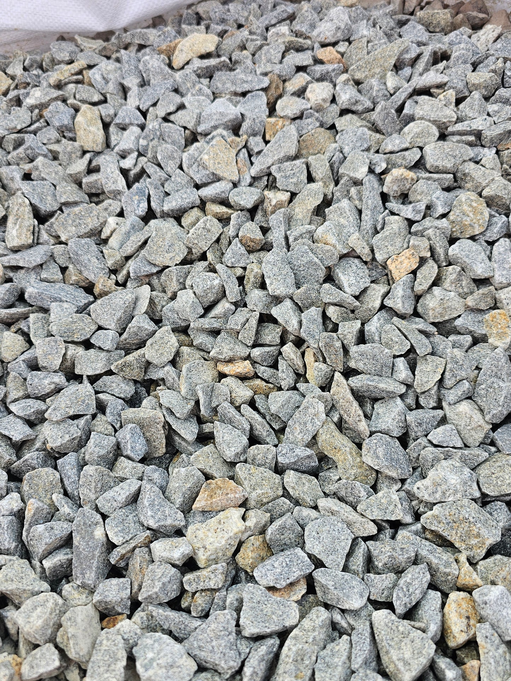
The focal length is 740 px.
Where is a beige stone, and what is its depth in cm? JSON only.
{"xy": [216, 537], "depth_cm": 28.3}
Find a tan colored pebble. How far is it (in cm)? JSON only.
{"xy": [459, 619], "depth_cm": 26.5}
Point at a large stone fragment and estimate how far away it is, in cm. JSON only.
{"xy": [464, 526], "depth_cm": 28.4}
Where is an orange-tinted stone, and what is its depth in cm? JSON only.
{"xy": [219, 495], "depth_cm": 29.5}
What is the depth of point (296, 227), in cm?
37.1
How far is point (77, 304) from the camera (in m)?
0.364
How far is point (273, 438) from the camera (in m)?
0.322
